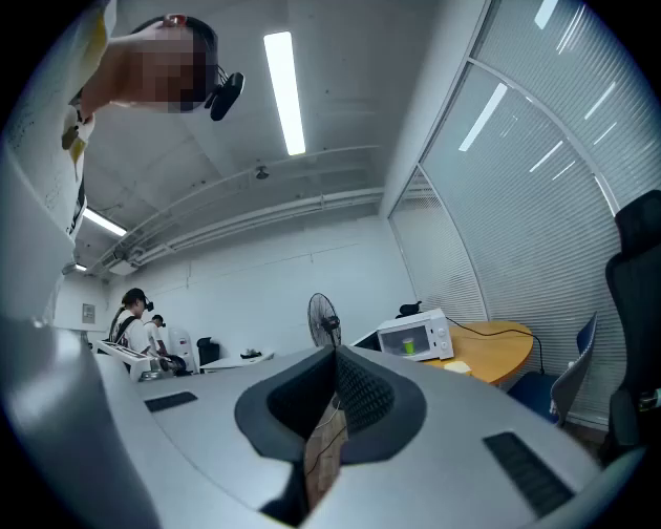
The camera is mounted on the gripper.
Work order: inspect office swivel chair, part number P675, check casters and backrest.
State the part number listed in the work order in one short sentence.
The part number listed is P675.
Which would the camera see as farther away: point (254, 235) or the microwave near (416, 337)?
Point (254, 235).
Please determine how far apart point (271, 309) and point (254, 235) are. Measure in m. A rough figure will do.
1.5 m.
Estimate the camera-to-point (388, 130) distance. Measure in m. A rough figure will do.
1.8 m.
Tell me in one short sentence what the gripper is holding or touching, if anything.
The gripper doesn't appear to be holding or touching any object.
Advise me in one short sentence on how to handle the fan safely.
Switch it off and let the blades stop, then move it by its stand or base rather than the cage.
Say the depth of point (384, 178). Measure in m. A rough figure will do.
2.4 m.
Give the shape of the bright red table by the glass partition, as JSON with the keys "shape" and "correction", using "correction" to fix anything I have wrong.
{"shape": "rounded", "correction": "The table by the glass partition is a yellowish wood colour, not bright red."}
